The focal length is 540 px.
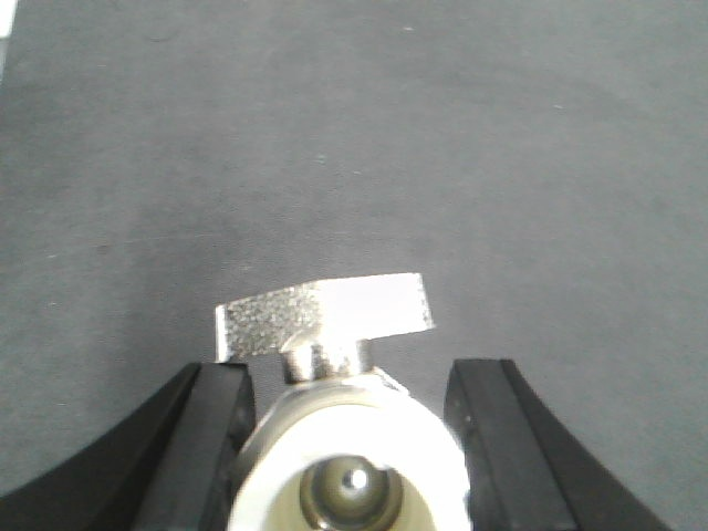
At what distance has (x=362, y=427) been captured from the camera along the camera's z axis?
0.092 meters

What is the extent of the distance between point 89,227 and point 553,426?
41.3cm

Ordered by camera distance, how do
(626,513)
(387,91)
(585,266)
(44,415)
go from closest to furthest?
(626,513), (44,415), (585,266), (387,91)

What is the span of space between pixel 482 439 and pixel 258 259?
1.105 ft

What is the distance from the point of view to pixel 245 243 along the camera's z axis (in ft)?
1.378

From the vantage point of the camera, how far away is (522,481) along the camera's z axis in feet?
0.262

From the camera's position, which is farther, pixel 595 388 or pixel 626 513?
pixel 595 388

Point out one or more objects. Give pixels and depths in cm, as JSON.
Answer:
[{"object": "silvery valve", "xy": [333, 313], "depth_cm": 11.0}, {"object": "belt", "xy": [354, 133], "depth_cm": 47.0}]

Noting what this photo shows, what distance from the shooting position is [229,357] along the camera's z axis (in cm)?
11.7

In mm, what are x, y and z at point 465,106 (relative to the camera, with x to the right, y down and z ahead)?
(109, -118, 484)

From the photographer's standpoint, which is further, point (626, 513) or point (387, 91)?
point (387, 91)

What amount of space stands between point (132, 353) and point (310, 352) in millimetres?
313

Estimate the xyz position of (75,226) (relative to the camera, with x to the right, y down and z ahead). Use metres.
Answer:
(-0.207, -0.011, 0.431)

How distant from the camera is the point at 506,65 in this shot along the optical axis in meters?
0.506

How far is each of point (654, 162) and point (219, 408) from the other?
1.504 feet

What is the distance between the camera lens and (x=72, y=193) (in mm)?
445

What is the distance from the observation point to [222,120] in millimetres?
478

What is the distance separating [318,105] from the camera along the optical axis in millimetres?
484
